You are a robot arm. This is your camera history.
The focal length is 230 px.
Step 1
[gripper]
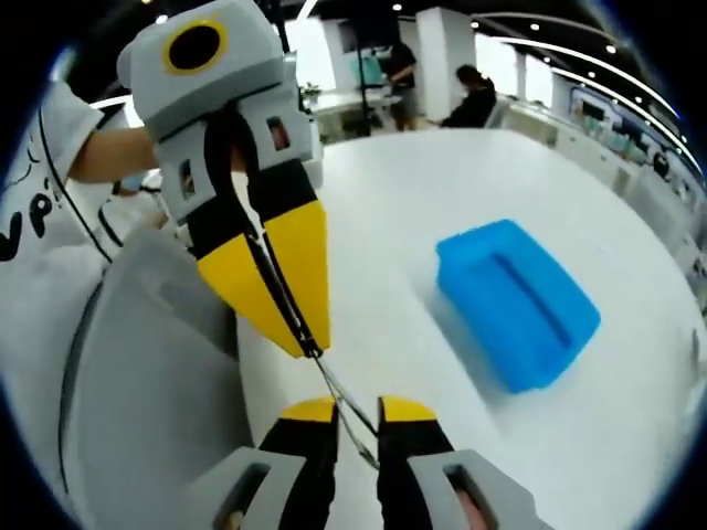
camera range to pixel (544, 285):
20.6 centimetres
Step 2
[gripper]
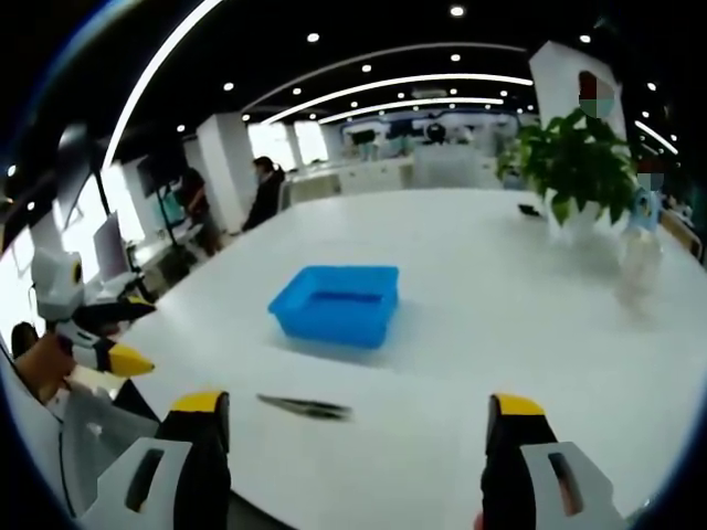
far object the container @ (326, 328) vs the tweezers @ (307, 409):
The container
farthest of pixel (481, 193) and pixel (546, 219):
Pixel (481, 193)
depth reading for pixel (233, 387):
27.1 centimetres
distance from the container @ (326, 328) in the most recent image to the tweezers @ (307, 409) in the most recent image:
10.9 centimetres
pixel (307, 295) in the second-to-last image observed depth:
8.2 centimetres
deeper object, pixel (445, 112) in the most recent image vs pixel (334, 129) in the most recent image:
Pixel (334, 129) in the most recent image
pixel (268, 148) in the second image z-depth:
444.8 centimetres
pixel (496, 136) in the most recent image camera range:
220.8 centimetres
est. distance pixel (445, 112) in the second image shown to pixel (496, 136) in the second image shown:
240.3 centimetres
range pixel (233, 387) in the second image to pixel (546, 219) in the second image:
87.1 centimetres
